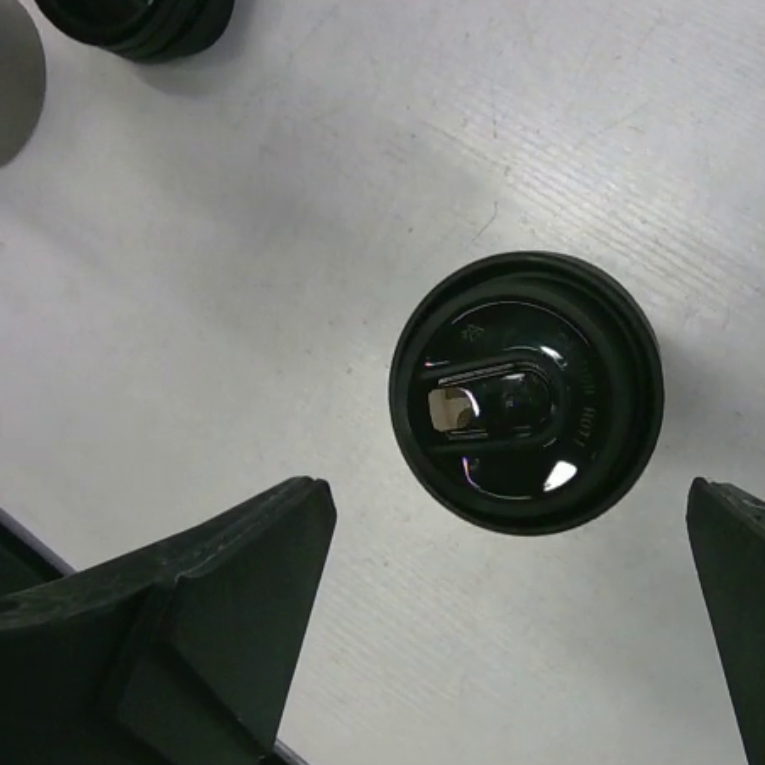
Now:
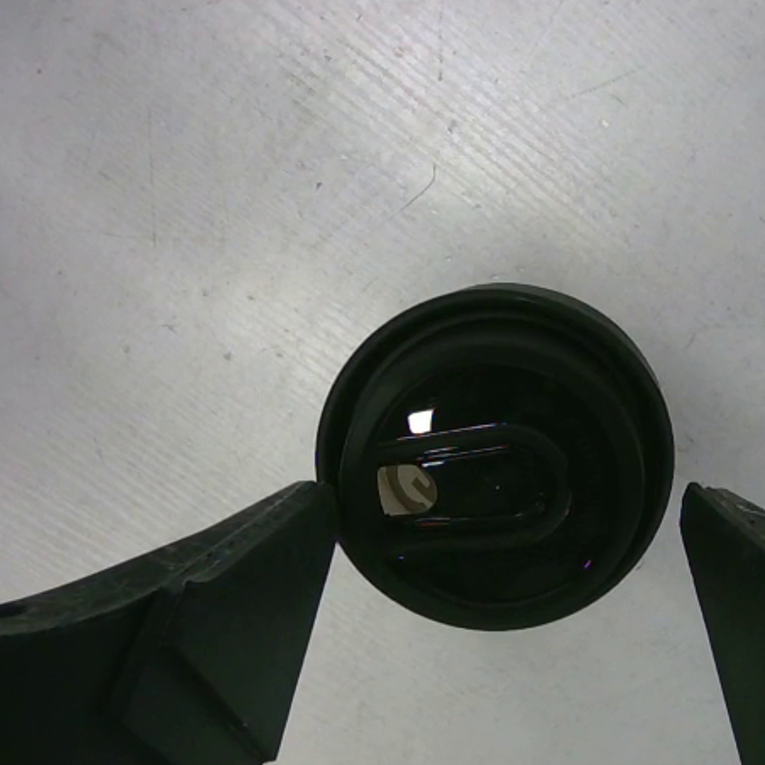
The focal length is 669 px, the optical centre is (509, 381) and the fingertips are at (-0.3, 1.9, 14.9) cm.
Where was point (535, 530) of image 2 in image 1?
[540, 437]
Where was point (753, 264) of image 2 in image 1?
out of view
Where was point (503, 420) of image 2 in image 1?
[514, 347]
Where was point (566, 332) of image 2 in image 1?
[569, 283]
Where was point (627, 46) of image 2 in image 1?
[638, 86]
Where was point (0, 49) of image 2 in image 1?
[204, 170]
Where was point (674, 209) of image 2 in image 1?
[695, 209]
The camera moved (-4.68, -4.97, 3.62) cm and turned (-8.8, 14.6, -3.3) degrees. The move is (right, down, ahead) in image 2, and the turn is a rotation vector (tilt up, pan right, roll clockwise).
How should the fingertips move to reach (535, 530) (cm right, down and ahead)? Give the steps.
Match in image 1: (540, 437)
Lens distortion: small
Without the rotation = (540, 437) rotated by (8.8, -14.6, 3.3) degrees = (367, 330)
Shift in y = 330 - 530 = -200 px
Pixels from centre = 330 - 381 = -51 px
Depth = (focal length · move down - pixels from centre · move ahead) / shift = (669 · (-4.97) - (-51) · 3.62) / (-200) = (-3324.93 - (-184.62)) / (-200) = -3140.31 / (-200) = 15.7 cm
Right of the camera = (x - centre x) · depth / focal length = (535 - 509) · 15.7 / 669 = 0.6 cm
Down from the camera = (y - centre y) · depth / focal length = (530 - 381) · 15.7 / 669 = 3.5 cm
From the fingertips = (right, down, depth) - fingertips = (0.6, 3.5, 15.7) - (-0.3, 1.9, 14.9) = (0.9, 1.6, 0.8) cm
Would the fingertips close on that exact spot? maybe
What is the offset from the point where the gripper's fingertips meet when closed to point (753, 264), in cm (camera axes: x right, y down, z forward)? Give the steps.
Match in image 1: out of view, so can't triangulate
Estimated depth ≈ 24.2 cm
Right of the camera = (x - centre x) · depth / focal length = (753 - 509) · 24.2 / 669 = 8.8 cm
Down from the camera = (y - centre y) · depth / focal length = (264 - 381) · 24.2 / 669 = -4.2 cm
From the fingertips = (right, down, depth) - fingertips = (8.8, -4.2, 24.2) - (-0.3, 1.9, 14.9) = (9.1, -6.1, 9.3) cm
Would the fingertips close on that exact spot? no
